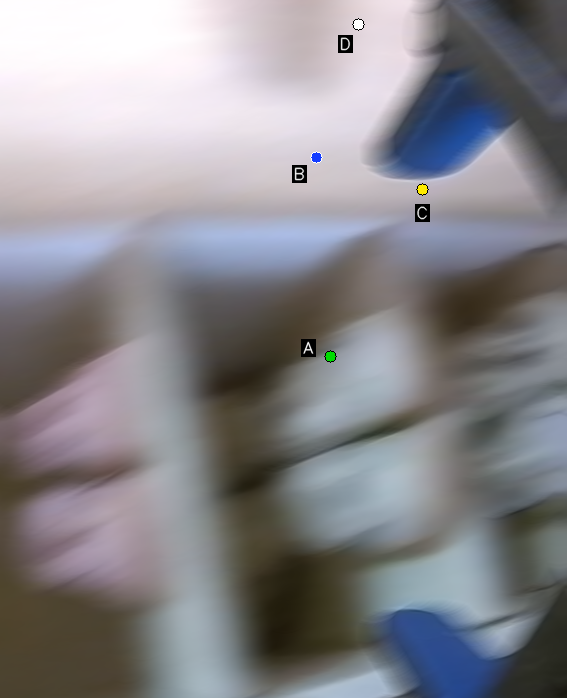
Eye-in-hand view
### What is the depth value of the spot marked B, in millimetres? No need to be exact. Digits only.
387

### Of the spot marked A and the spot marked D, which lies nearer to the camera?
spot marked D

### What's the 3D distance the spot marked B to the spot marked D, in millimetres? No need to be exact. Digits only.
94

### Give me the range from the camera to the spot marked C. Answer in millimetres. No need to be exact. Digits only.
430

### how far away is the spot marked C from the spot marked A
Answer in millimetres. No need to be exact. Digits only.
127

